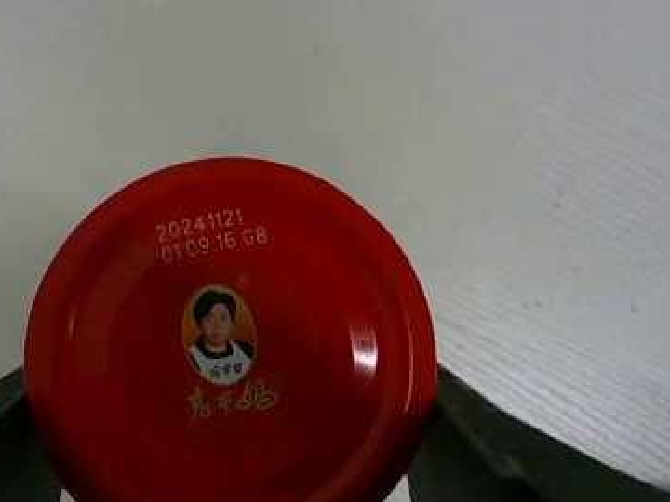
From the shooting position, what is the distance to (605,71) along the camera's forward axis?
27.6cm

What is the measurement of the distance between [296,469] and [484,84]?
19.3 centimetres

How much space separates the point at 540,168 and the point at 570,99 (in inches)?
1.10

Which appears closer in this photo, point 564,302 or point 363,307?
point 363,307

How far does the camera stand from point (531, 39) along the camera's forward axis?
0.899 ft

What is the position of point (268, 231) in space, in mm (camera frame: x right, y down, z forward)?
(-11, -3, 118)

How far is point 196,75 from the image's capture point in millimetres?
257

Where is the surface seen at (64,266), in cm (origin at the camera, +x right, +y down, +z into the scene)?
(-4.4, 0.3, 11.4)

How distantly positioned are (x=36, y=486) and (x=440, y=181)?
0.597ft

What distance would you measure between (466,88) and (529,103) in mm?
23

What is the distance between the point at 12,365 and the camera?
0.235 metres

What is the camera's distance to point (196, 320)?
0.114m

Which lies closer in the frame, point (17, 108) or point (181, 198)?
point (181, 198)

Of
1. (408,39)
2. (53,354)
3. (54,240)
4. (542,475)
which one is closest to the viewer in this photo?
(542,475)

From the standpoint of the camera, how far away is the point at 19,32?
0.251m

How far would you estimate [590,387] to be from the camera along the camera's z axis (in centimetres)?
25.8

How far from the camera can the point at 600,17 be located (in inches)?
10.96

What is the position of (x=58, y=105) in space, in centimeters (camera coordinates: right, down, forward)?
(-9.7, -5.1, 24.9)

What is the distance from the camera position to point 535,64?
0.895 ft

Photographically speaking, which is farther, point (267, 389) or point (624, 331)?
point (624, 331)

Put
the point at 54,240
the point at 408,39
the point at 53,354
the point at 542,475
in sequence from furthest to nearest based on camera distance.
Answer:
the point at 408,39, the point at 54,240, the point at 53,354, the point at 542,475

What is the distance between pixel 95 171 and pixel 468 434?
18.5cm

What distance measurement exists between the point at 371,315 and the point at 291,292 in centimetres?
1.3
